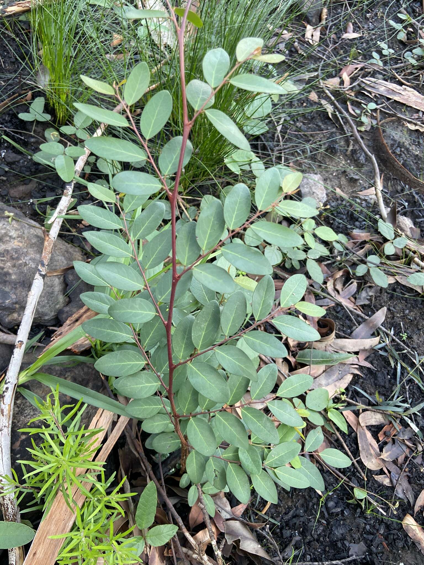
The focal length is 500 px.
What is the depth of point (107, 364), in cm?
43.1
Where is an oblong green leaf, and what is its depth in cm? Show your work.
Pixel: (115, 149)
Edge pixels: (85, 143), (146, 156)
Size in the image = √((146 − 85)² + (156 − 143)²) = 62 px
Real size ≈ 4.6 cm
Distance from the camera = focal length × real size ÷ size in the image = 500 × 4.6 ÷ 62 = 37.1 cm
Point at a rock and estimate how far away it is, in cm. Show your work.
Pixel: (42, 391)
Edge pixels: (11, 452), (82, 362)
Size in the image = √((82 − 11)² + (452 − 362)²) = 115 px
Real size ≈ 13.1 cm
Distance from the camera = focal length × real size ÷ size in the image = 500 × 13.1 ÷ 115 = 57.0 cm
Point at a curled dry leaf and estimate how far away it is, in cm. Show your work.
Pixel: (244, 538)
Edge pixels: (225, 522), (271, 560)
Size in the image = √((271 − 225)² + (560 − 522)²) = 60 px
Real size ≈ 6.8 cm
Distance from the camera = focal length × real size ÷ size in the image = 500 × 6.8 ÷ 60 = 56.7 cm
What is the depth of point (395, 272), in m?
0.819
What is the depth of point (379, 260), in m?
0.809
